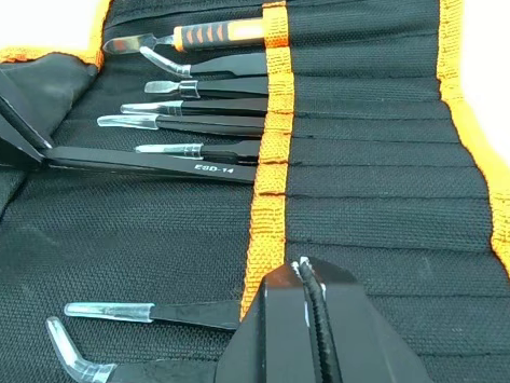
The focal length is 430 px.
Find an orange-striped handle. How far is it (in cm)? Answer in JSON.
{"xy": [234, 32], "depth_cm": 18.0}
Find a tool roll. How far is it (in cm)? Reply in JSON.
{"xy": [381, 178], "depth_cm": 13.3}
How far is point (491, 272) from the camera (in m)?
0.110
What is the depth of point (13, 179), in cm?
14.7
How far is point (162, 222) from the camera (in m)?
0.131
